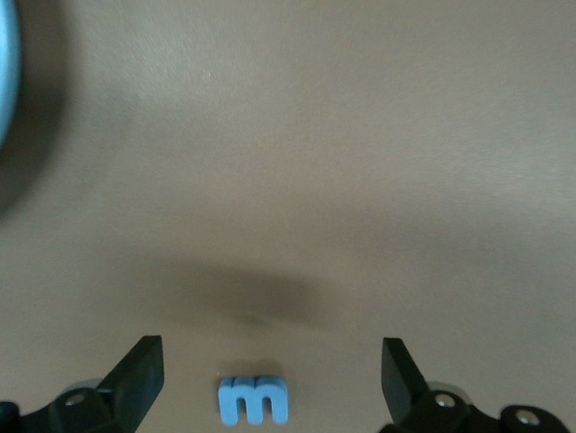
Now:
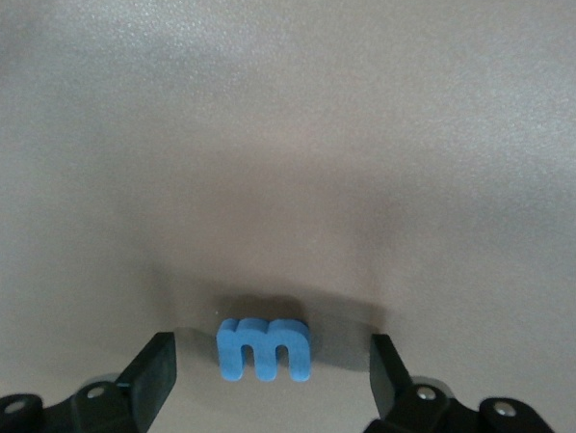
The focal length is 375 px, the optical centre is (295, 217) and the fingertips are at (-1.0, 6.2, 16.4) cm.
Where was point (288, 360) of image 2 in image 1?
[271, 408]
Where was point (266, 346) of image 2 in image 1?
[254, 398]
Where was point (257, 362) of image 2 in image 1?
[248, 410]
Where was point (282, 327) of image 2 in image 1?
[266, 383]
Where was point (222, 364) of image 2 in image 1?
[222, 412]
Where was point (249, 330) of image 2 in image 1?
[242, 386]
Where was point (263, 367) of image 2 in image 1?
[253, 414]
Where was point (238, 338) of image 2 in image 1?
[234, 392]
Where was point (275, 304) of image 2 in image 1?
[262, 365]
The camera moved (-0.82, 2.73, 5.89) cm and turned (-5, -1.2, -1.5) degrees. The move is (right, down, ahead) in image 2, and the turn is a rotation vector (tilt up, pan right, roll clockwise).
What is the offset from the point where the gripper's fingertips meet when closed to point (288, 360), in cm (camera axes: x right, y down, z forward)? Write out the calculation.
Match in image 1: (271, 408)
Lens distortion: small
With the camera's turn undone = (271, 408) rotated by (5, 1.2, 1.5) degrees = (275, 368)
Disparity in x = 275 - 288 = -13 px
Pixels from centre = 275 - 295 = -20 px
Depth = (focal length × move right - pixels from centre × move ahead) / disparity = (375 × (-0.82) - (-20) × 5.89) / (-13) = (-307.5 - (-117.8)) / (-13) = -189.7 / (-13) = 14.6 cm
Right of the camera = (x - centre x) × depth / focal length = (288 - 295) × 14.6 / 375 = -0.3 cm
Down from the camera = (y - centre y) × depth / focal length = (360 - 217) × 14.6 / 375 = 5.6 cm
Offset = (right, down, depth) - fingertips = (-0.3, 5.6, 14.6) - (-1.0, 6.2, 16.4) = (0.7, -0.6, -1.8) cm
Between the fingers? yes
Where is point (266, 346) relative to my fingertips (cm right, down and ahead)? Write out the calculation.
Match in image 1: (254, 398)
Lens distortion: small, but there's too little parallax to triangulate reliably
Estimated depth ≈ 14.5 cm
Right of the camera = (x - centre x) × depth / focal length = (266 - 295) × 14.5 / 375 = -1.1 cm
Down from the camera = (y - centre y) × depth / focal length = (346 - 217) × 14.5 / 375 = 5.0 cm
Offset = (right, down, depth) - fingertips = (-1.1, 5.0, 14.5) - (-1.0, 6.2, 16.4) = (-0.1, -1.2, -1.9) cm
Between the fingers? maybe
